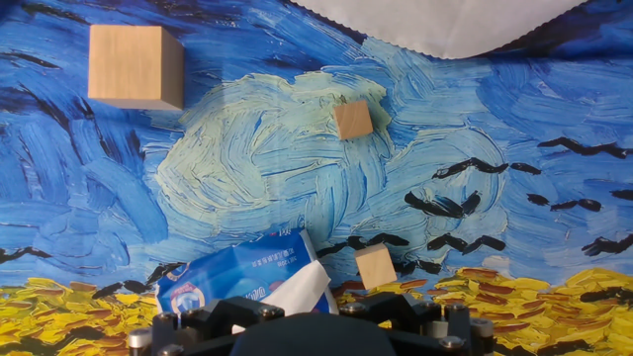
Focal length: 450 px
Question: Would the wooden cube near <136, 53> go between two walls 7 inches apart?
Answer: yes

